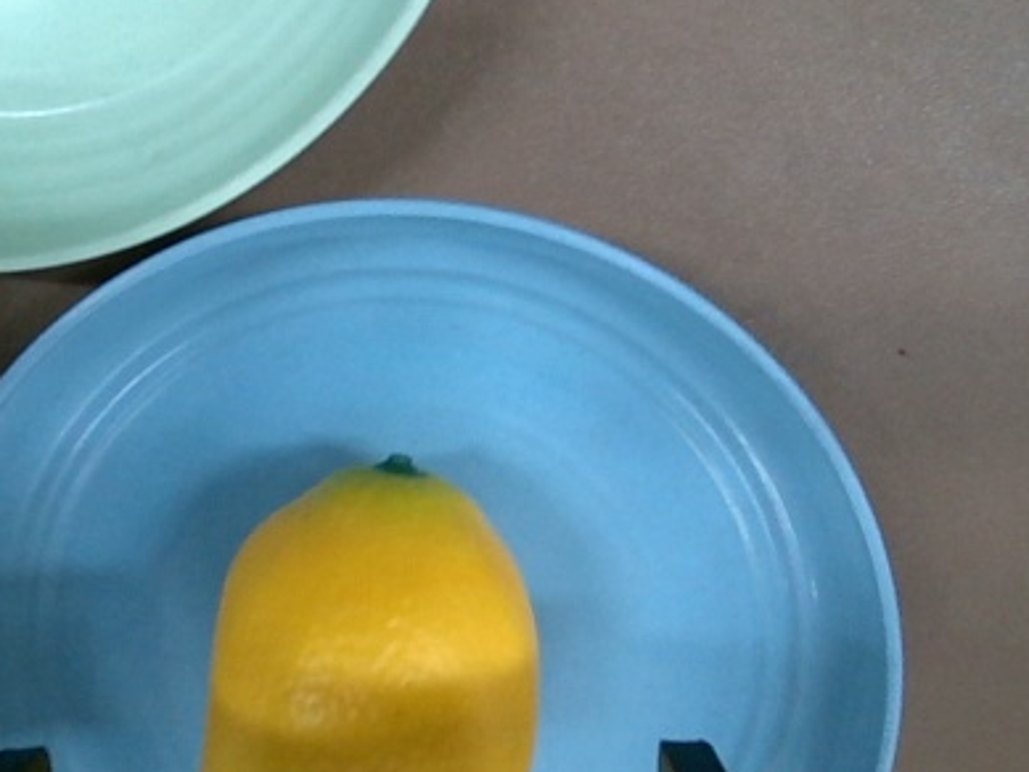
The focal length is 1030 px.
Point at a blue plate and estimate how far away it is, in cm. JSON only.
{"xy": [673, 498], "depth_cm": 21.0}
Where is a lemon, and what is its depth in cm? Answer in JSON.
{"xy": [374, 704], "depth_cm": 16.2}
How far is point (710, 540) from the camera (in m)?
0.211
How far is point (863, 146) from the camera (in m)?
0.206
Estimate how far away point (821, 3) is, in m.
0.201
